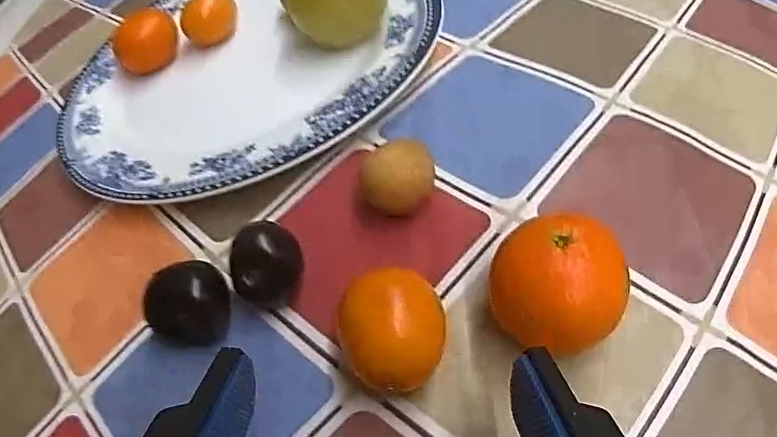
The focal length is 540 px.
(1) So between the green pear at (336,0) and the small brown fruit at (397,178), which one is the smaller item in reality?
Options: the green pear | the small brown fruit
Solution: the small brown fruit
(2) Can you tell me if the small orange at (392,328) is narrow enough for a gripper that opens to 63 millimetres?
Options: Yes | No
Solution: Yes
(3) Does moving the green pear at (336,0) to where the bigger orange at (559,282) is mean moving it farther from the camera or closer to the camera?
Options: farther | closer
Solution: closer
